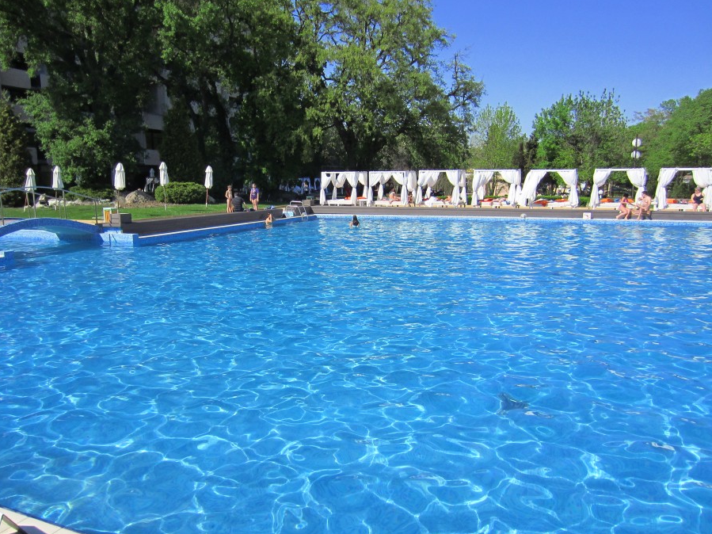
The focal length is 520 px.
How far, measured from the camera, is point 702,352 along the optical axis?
747cm

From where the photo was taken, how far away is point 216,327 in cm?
855

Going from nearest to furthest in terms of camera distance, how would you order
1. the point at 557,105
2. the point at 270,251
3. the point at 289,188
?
the point at 270,251 → the point at 289,188 → the point at 557,105

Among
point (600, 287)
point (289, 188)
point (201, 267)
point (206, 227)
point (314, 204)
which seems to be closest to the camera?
point (600, 287)

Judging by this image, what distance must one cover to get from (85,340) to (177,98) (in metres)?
30.2

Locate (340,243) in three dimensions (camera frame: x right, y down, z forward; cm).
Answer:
(-57, -87, 1945)

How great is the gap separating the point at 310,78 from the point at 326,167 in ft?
53.8

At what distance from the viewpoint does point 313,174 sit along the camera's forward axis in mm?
44621

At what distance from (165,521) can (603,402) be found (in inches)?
184

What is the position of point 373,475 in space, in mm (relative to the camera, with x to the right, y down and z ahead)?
(149, 1807, 4515)

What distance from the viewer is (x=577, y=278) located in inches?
500

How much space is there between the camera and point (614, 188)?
56387 millimetres

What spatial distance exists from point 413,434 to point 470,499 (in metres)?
1.05

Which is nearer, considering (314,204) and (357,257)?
(357,257)

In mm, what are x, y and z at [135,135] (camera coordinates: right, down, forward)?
(-16083, -9632, 37687)

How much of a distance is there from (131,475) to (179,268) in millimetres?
9893

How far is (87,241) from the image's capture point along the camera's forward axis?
1798cm

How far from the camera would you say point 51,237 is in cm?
1922

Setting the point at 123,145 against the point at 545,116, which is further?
the point at 545,116

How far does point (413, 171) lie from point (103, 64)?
801 inches

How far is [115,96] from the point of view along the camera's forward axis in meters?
29.4

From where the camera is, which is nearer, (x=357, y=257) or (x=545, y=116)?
(x=357, y=257)

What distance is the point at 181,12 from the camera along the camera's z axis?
28.8 m
